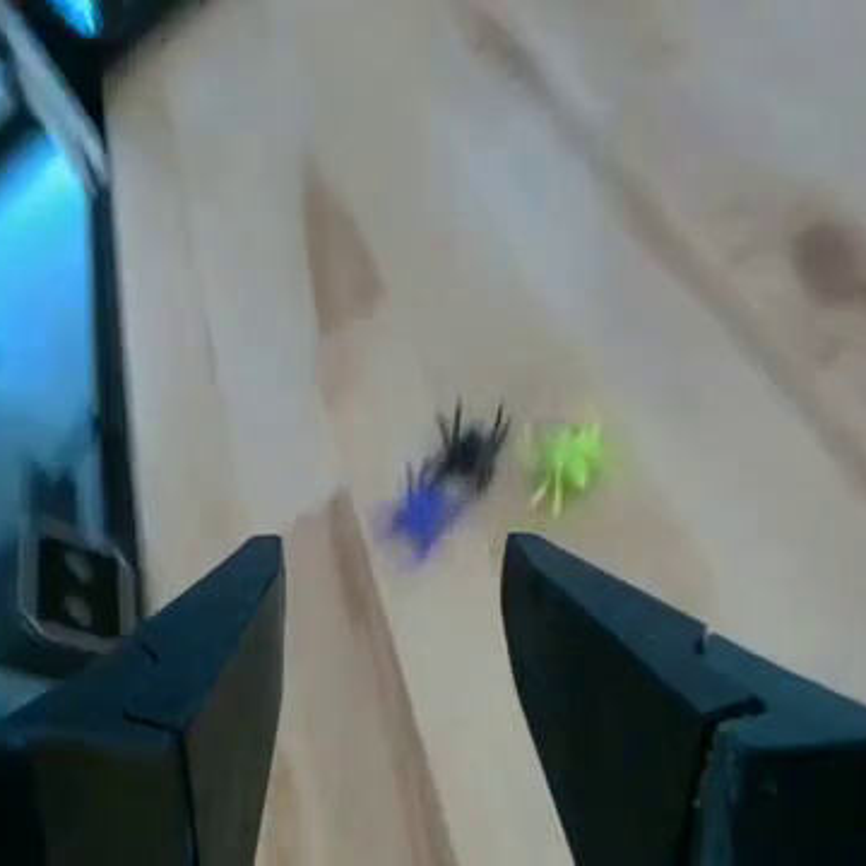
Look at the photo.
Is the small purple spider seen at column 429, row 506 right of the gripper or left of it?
The small purple spider seen at column 429, row 506? right.

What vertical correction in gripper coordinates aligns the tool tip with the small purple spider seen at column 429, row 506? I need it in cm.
Move 5.3 centimeters down.

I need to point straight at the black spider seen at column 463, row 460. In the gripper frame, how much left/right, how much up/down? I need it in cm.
It's 3.2 centimeters right and 4.0 centimeters down in the gripper's frame.

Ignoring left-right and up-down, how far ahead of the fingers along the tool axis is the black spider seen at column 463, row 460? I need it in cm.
13.5 centimeters forward.

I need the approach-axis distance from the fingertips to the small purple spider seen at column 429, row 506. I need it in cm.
I'd say 13.0 centimeters.

